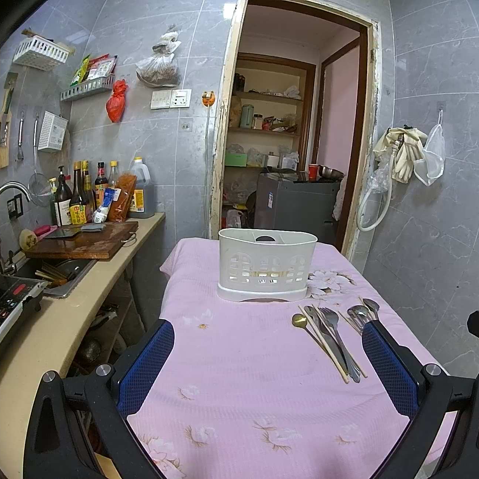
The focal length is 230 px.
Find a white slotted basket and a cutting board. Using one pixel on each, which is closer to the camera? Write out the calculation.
White slotted basket: at (260, 263), depth ~ 40.8 cm
Cutting board: at (102, 245), depth ~ 50.4 cm
Depths: 40.8 < 50.4
Closer: white slotted basket
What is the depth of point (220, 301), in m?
0.430
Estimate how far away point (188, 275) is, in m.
0.490
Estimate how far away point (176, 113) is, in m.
0.741
